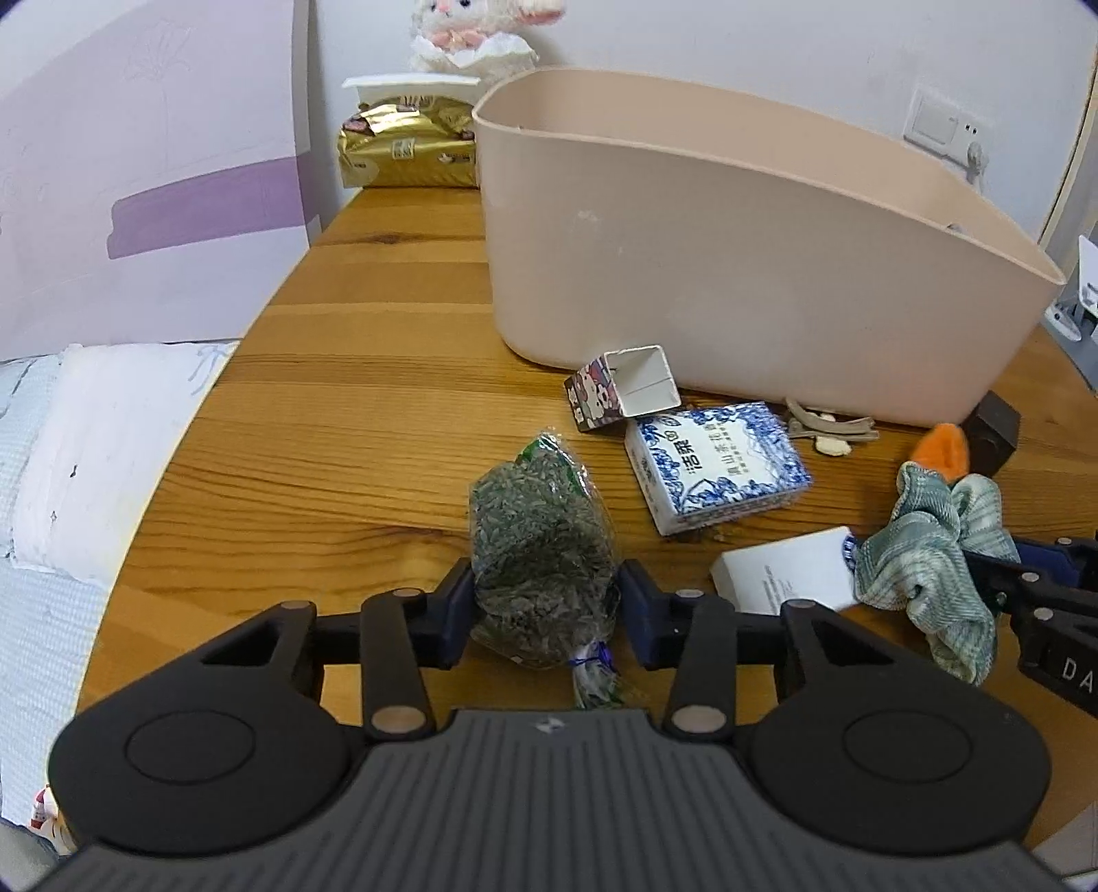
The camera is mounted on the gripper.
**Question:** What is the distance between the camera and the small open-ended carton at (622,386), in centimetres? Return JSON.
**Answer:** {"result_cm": 17.8}

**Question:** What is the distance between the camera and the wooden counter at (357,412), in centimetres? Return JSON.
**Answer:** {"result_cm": 22.4}

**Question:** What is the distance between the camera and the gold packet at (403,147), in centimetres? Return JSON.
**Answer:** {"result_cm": 36.9}

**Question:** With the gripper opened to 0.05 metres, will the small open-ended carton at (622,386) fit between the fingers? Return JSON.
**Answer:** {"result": true}

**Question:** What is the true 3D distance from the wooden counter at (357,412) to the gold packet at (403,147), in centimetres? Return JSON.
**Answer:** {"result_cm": 28.2}

